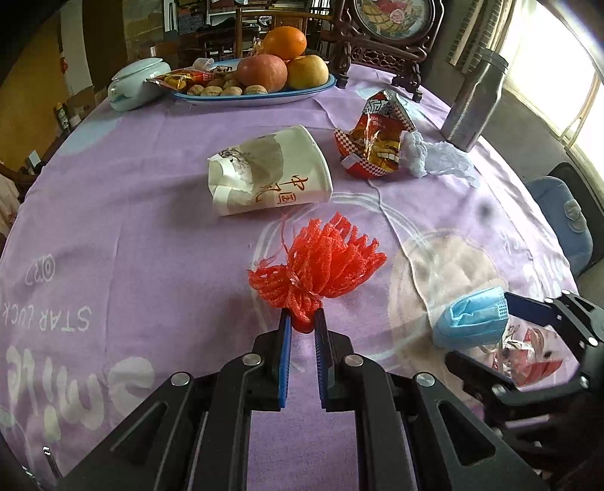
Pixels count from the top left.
Prompt: At which pixel can you see the crushed paper cup, and how far away, in millimetres?
Response: <264, 174>, 169 millimetres

Prompt: Find the metal bottle. Give the pixel, then the depth in millimetres.
Response: <472, 102>, 243 millimetres

Prompt: Locate a red snack bag and estimate the distance from the camera (millimetres).
Response: <378, 140>, 205 millimetres

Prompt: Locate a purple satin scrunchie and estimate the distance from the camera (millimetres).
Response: I can't tell, because I don't see any purple satin scrunchie.

